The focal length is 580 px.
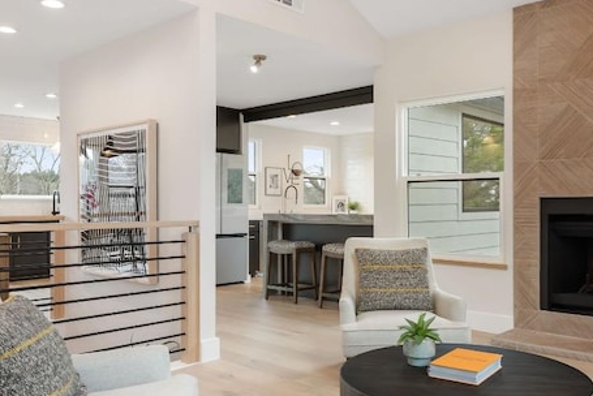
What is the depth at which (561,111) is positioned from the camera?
4491 mm

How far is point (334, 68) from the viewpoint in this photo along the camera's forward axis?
19.1 feet

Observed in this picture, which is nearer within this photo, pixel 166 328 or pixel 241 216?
pixel 166 328

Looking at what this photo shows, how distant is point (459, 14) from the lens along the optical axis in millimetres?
5022

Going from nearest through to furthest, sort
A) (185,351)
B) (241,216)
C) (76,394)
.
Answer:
(76,394) → (185,351) → (241,216)

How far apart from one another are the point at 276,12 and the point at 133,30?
1.19 metres

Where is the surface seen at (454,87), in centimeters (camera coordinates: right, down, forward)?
(143, -100, 518)

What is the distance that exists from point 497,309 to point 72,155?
4193 millimetres

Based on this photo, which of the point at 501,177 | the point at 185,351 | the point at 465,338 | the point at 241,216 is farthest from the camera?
the point at 241,216

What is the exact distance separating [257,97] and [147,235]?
3309 millimetres

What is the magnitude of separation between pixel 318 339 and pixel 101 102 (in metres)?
2.86

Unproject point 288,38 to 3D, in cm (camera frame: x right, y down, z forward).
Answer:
(-6, -133, 480)

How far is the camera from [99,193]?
5.24m

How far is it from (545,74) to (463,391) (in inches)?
127

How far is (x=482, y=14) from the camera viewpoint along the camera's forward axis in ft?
16.2

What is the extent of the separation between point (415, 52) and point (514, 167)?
4.88 feet

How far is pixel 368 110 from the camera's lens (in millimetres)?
8318

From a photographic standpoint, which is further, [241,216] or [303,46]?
[241,216]

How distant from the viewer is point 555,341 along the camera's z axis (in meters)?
4.31

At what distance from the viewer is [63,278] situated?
229 inches

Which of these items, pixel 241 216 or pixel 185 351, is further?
pixel 241 216

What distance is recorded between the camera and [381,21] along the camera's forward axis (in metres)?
5.41

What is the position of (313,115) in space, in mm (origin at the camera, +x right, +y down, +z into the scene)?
(264, -1275, 8929)
